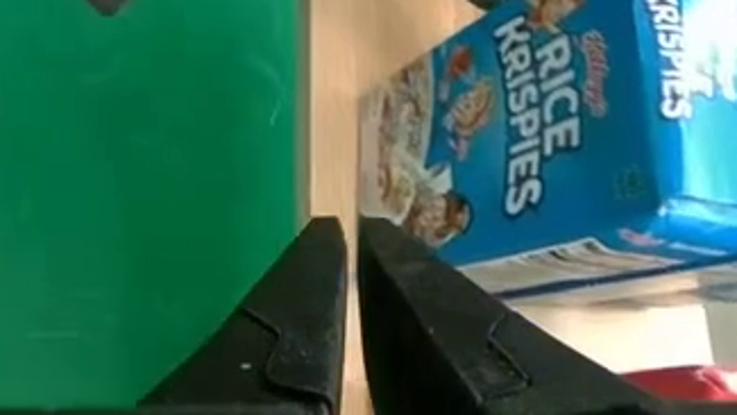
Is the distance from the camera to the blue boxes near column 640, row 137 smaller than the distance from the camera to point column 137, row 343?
yes
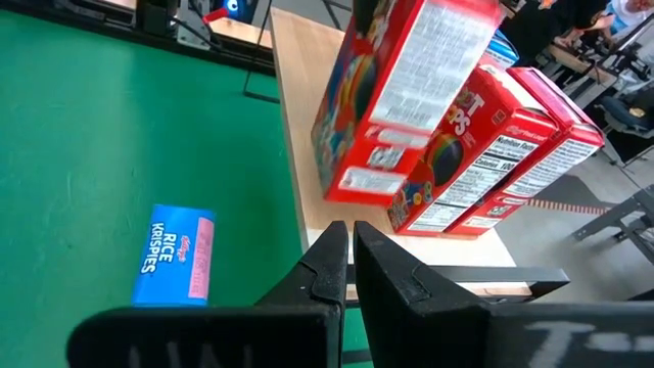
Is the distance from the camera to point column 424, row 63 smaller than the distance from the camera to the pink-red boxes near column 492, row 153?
yes
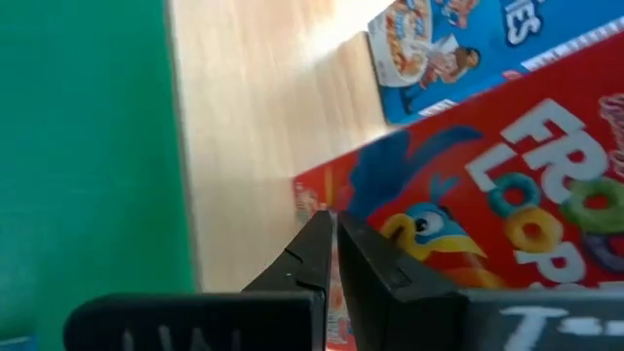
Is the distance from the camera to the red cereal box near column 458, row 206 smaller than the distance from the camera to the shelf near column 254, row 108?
yes
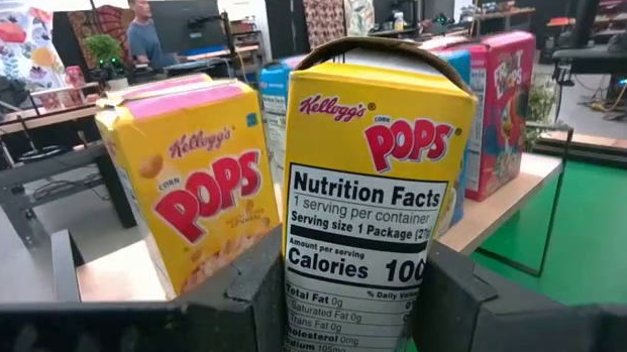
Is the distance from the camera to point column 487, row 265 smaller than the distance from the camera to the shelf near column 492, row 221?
no
